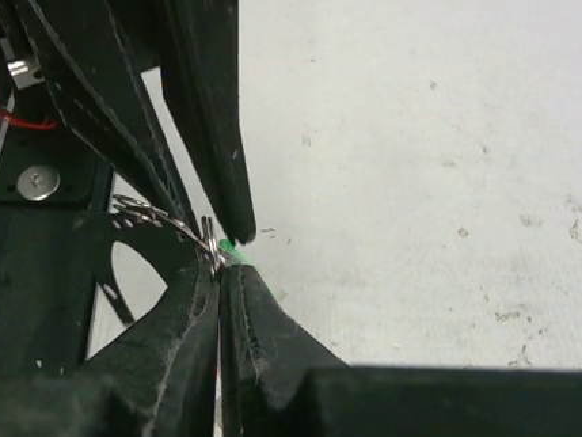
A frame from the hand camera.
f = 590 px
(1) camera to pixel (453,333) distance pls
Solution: ~36.9 centimeters
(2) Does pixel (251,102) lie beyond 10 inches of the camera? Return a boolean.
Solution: True
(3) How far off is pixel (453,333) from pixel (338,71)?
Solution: ~22.9 centimeters
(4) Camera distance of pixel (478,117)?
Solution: ~46.8 centimeters
